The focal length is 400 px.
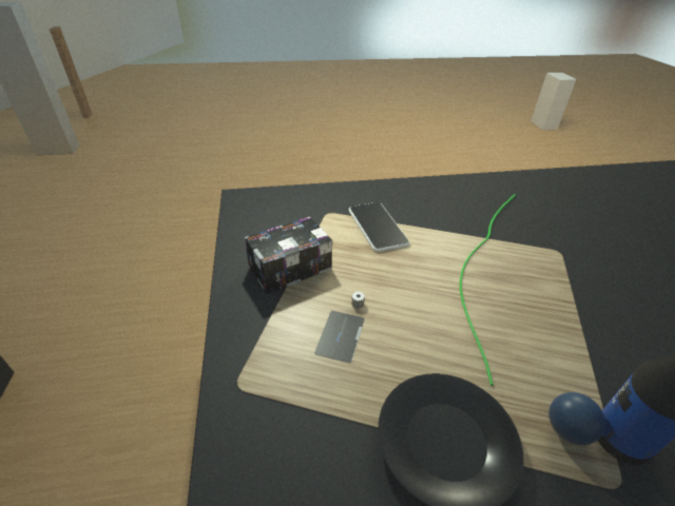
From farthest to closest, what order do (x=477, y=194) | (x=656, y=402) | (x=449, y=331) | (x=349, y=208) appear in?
(x=477, y=194) → (x=349, y=208) → (x=449, y=331) → (x=656, y=402)

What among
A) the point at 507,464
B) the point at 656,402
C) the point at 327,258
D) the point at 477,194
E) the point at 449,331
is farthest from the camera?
the point at 477,194

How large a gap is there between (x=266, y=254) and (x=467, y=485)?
40.1 cm

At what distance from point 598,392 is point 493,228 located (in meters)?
0.370

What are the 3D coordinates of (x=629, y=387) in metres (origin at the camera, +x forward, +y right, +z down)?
(0.424, 0.309, 0.143)

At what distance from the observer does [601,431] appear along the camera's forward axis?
1.436 feet

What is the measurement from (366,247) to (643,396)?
457 mm

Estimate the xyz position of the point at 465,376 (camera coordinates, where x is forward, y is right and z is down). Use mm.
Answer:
(535, 171, 166)

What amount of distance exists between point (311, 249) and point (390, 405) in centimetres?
27.0

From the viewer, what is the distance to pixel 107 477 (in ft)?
3.590

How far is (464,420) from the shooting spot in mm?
483

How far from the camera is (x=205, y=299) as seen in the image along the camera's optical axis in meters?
1.618

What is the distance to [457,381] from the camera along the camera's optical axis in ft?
1.679

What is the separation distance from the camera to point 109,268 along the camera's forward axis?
1.755m

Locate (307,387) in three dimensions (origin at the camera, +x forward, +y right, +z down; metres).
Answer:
(0.518, -0.039, 0.174)

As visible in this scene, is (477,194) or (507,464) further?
(477,194)

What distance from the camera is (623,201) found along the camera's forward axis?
89.8 centimetres

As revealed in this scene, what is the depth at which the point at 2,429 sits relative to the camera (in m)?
1.190

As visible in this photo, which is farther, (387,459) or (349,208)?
(349,208)

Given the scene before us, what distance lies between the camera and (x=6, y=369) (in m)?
1.302

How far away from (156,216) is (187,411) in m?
1.170

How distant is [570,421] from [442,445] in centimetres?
14.2

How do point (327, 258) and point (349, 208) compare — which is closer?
point (327, 258)
